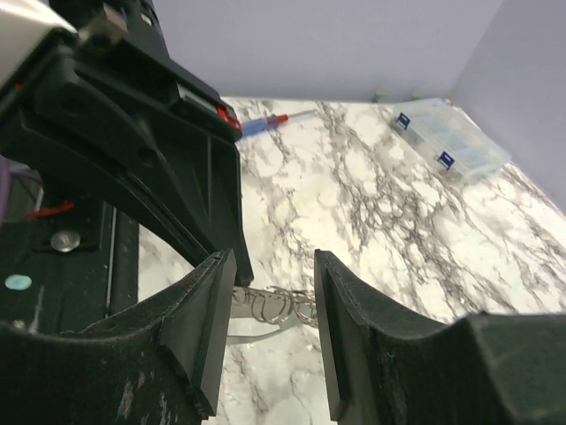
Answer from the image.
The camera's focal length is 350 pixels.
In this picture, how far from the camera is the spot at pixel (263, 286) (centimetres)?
41.5 centimetres
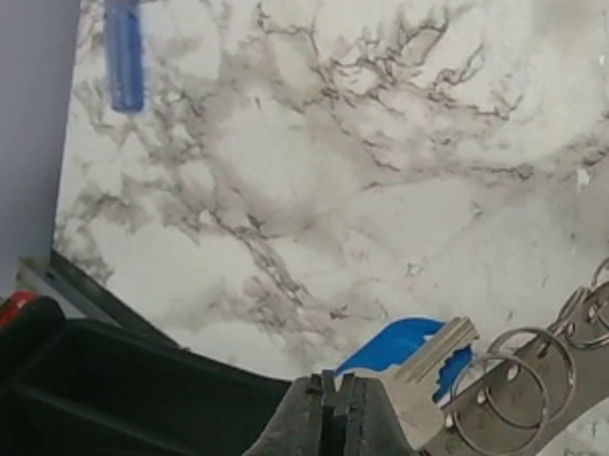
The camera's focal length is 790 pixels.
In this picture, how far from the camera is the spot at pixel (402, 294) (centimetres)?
36.9 centimetres
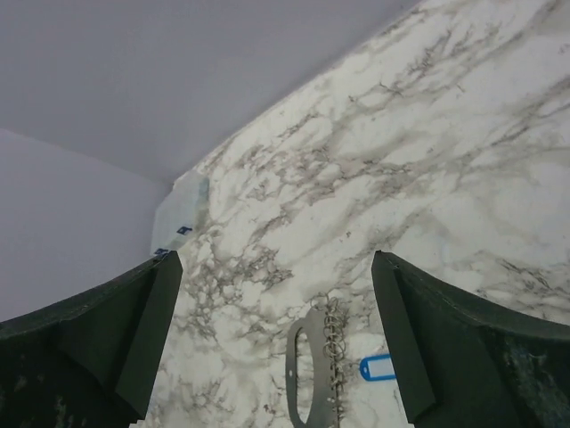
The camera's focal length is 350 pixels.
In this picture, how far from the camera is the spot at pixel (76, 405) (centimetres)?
7.8 centimetres
